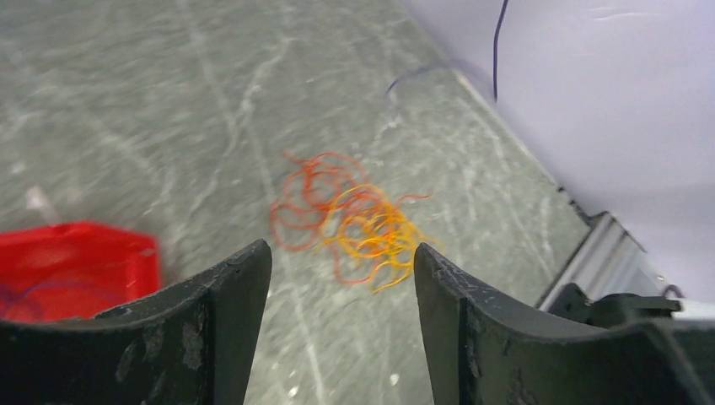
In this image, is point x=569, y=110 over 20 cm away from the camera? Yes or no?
Yes
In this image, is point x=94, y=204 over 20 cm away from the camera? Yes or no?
Yes
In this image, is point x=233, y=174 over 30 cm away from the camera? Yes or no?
Yes
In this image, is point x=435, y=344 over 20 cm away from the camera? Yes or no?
No
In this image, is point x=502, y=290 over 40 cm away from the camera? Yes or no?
Yes
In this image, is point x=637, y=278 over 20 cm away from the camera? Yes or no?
Yes
